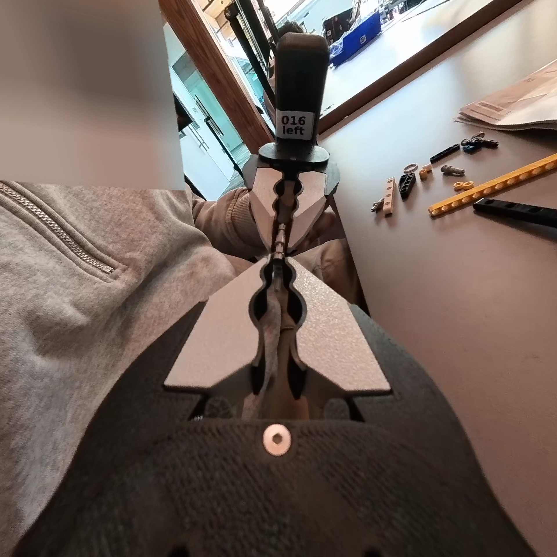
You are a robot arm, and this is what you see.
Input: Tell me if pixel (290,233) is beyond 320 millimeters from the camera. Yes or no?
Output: No.
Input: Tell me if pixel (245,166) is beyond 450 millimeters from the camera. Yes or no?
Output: No.
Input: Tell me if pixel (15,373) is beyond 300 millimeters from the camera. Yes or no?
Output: No.
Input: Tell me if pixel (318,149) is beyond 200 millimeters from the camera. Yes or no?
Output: Yes.
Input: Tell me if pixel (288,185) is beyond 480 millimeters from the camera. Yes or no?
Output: No.
